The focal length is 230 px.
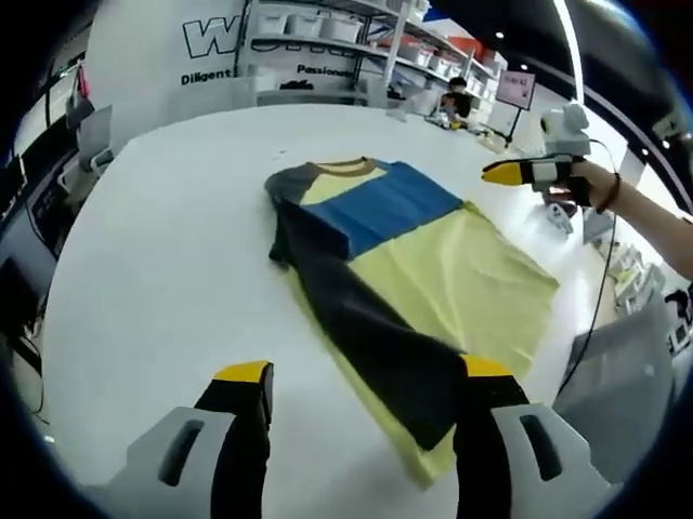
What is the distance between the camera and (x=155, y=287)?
188mm

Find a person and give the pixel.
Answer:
[455, 100]

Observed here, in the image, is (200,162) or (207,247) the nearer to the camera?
(207,247)

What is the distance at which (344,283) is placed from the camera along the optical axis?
0.710 feet

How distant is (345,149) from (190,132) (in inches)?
23.46

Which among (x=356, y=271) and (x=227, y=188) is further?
(x=227, y=188)

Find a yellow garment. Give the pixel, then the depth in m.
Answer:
[433,270], 0.250 m

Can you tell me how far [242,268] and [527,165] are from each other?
39.9 centimetres

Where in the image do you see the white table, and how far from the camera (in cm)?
[173, 238], 23.9 cm

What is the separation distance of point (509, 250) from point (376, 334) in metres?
0.272

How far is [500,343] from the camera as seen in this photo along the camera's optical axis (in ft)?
0.639

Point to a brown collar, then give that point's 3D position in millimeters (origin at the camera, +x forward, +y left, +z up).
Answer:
(347,165), at (401, 10, 173)

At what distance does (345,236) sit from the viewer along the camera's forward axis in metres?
0.259

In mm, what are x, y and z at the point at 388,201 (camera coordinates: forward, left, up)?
(332, -53, 86)

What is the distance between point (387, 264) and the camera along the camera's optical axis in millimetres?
248

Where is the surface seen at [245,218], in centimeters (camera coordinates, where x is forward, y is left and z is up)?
(27.8, 14.1, 5.4)

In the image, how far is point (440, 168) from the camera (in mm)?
479

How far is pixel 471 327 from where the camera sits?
20.6cm

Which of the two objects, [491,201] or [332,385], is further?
[491,201]

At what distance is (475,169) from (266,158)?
1.761ft

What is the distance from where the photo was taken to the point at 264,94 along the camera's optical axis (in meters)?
0.834

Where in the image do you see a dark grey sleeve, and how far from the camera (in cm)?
[357, 315], 19.3 cm
